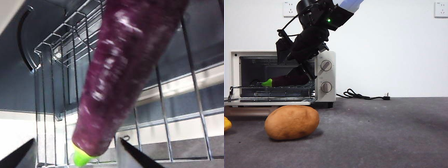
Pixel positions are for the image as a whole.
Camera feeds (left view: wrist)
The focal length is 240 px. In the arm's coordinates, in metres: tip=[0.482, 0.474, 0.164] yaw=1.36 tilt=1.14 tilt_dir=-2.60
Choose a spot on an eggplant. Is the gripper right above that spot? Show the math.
Eggplant: at (132, 62)
Spot straight below the gripper: (202, 159)
Offset right in the picture ≈ 0.028 m (measured parallel to the ground, though from here the point appears left of the landing spot)
Offset up in the picture ≈ 0.045 m
Picture right, in the arm's axes = (cos(yaw), sin(yaw)) = (cos(1.36), sin(1.36)) = (0.209, 0.978)
Picture up, in the arm's axes = (-sin(yaw), cos(yaw)) = (-0.978, 0.209)
Move = offset right · picture right + offset up · picture up = 0.028 · (0.209, 0.978) + 0.045 · (-0.978, 0.209) = (-0.038, 0.037) m
Target = tip + move = (0.482, 0.474) + (-0.038, 0.037) = (0.444, 0.511) m
Distance to move = √((-0.038)² + 0.037²) = 0.053 m
Lined up (within 0.02 m)? 0.053 ≥ 0.02, so no
